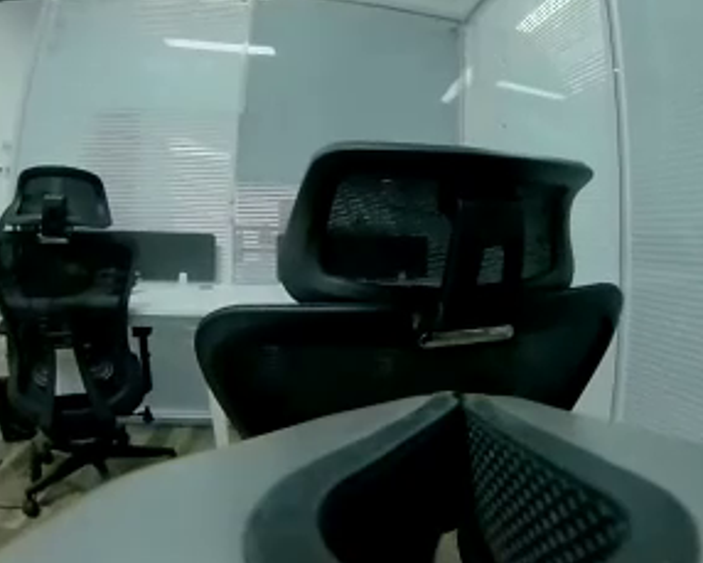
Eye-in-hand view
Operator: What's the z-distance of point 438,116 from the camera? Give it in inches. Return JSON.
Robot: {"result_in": 79.9}
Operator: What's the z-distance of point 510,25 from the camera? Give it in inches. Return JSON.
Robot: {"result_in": 56.8}
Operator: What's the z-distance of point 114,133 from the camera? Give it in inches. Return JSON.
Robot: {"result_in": 72.9}
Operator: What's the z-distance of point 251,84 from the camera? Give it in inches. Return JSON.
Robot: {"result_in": 74.5}
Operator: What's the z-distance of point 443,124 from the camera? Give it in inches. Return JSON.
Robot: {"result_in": 80.2}
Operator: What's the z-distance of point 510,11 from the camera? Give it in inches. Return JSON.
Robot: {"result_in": 55.9}
